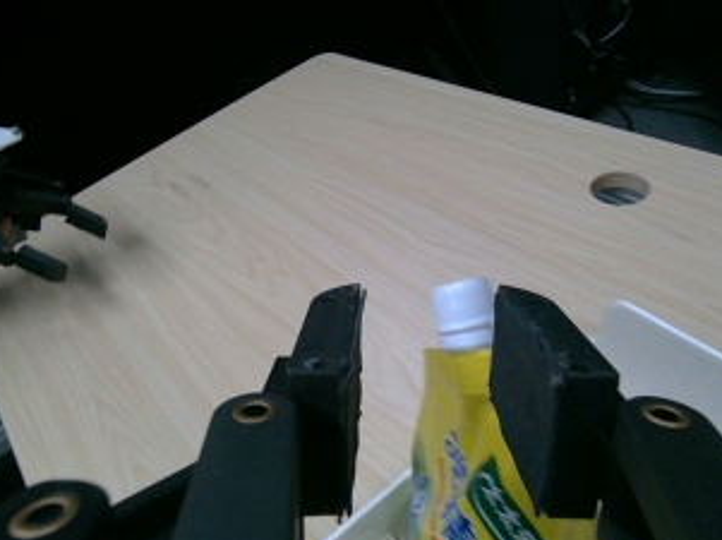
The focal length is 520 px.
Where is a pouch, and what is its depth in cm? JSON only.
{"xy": [468, 478], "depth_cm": 13.5}
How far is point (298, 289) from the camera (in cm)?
46.8
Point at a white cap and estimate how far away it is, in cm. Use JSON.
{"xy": [461, 308], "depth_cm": 15.6}
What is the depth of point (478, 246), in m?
0.454
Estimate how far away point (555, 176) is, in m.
0.497
